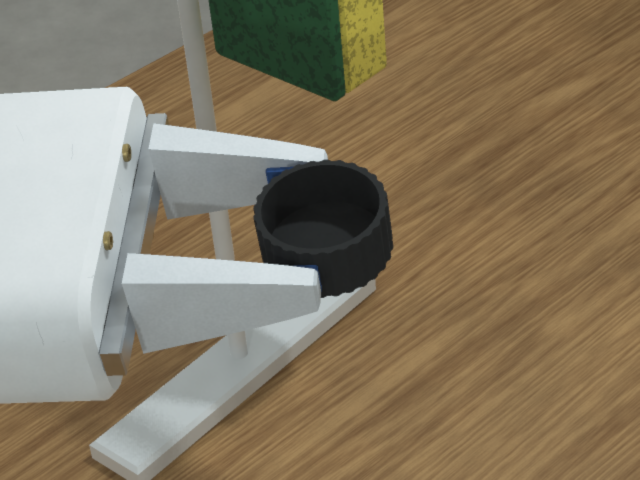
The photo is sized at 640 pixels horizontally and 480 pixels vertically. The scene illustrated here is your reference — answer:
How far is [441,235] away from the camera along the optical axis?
80.0 centimetres

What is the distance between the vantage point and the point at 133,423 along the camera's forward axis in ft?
2.273

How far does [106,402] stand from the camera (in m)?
0.722

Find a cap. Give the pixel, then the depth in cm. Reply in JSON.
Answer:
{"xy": [326, 223], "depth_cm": 44.2}

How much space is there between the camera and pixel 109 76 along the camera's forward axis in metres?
2.228

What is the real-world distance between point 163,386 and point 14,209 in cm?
29.8

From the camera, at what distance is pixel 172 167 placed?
17.61 inches

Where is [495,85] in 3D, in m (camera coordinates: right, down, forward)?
(0.100, -0.088, 0.904)

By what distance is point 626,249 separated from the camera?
780mm

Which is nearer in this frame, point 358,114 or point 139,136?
point 139,136

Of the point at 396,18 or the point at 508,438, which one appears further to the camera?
the point at 396,18

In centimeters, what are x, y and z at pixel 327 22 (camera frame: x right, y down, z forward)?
(0.3, -7.7, 56.3)

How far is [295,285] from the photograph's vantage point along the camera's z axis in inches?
16.16

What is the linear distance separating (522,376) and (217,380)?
137 mm

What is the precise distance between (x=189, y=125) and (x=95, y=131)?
1.501 feet

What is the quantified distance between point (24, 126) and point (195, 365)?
289mm

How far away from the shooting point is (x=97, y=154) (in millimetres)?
433
